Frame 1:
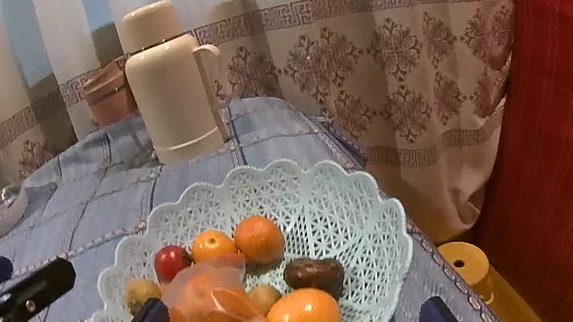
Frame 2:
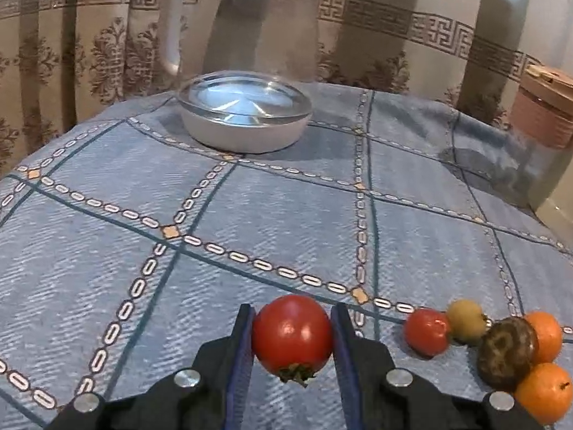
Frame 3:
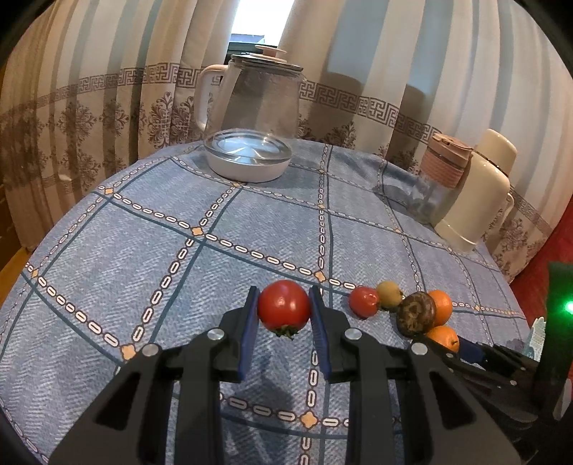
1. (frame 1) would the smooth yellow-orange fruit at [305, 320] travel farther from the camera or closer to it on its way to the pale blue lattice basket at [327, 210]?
farther
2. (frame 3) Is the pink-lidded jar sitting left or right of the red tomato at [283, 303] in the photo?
right
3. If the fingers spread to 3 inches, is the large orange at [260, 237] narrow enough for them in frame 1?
yes
